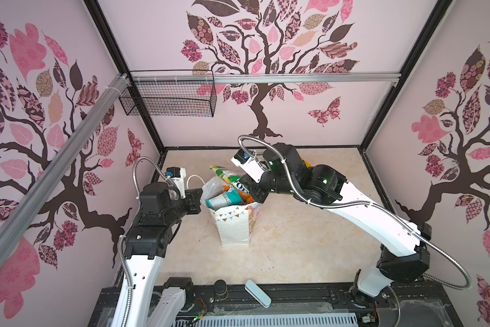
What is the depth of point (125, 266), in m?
0.435
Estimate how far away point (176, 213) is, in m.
0.565
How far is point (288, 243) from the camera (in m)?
0.887
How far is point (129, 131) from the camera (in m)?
0.957
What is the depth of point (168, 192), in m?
0.522
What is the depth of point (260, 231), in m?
0.922
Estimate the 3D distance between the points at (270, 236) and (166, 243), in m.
0.505
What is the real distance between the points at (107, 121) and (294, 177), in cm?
77.1
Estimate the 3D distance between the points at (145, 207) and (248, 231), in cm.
40.8
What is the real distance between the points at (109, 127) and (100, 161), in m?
0.139
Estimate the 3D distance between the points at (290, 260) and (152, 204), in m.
0.593
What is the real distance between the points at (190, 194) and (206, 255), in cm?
37.9
